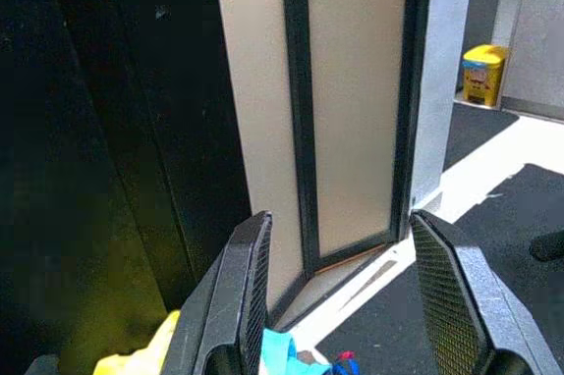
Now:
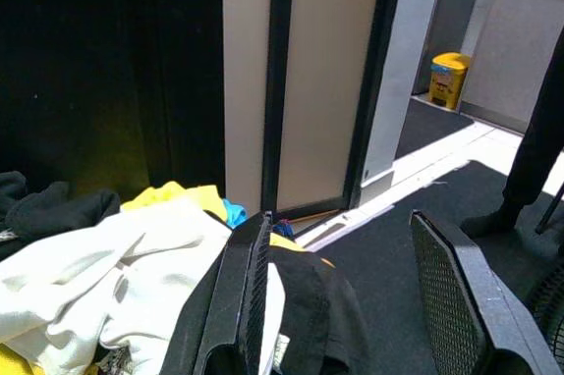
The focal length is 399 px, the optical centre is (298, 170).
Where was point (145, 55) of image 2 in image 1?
[139, 161]
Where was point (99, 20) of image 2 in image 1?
[69, 136]
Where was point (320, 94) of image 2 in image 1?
[353, 126]
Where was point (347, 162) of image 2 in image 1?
[390, 192]
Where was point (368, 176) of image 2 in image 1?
[417, 200]
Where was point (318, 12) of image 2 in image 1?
[340, 37]
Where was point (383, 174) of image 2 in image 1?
[433, 195]
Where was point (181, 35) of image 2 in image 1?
[181, 125]
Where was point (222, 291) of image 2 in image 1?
on the gripper
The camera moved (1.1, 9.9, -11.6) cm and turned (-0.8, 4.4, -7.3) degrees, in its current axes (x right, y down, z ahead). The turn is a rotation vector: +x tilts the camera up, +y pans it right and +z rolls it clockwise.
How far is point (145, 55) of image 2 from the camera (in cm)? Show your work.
Same point in image 1: (139, 161)
Lens distortion: small
With the camera's turn undone = (139, 161) rotated by (0.8, -4.4, 7.3) degrees = (105, 132)
Disparity in y = 132 − 55 = 77 px
Pixels from centre = 132 − 170 = -38 px
Depth = (focal length × move down − pixels from centre × move ahead) / disparity = (399 × 9.9 − (-38) × (-11.6)) / 77 = (3950.1 − 440.8) / 77 = 3509.3 / 77 = 45.6 cm
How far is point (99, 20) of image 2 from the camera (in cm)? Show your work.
Same point in image 1: (69, 136)
Lens distortion: small
With the camera's turn undone = (69, 136) rotated by (0.8, -4.4, 7.3) degrees = (33, 96)
Disparity in y = 96 − 20 = 76 px
Pixels from centre = 96 − 170 = -74 px
Depth = (focal length × move down − pixels from centre × move ahead) / disparity = (399 × 9.9 − (-74) × (-11.6)) / 76 = (3950.1 − 858.4) / 76 = 3091.7 / 76 = 40.7 cm
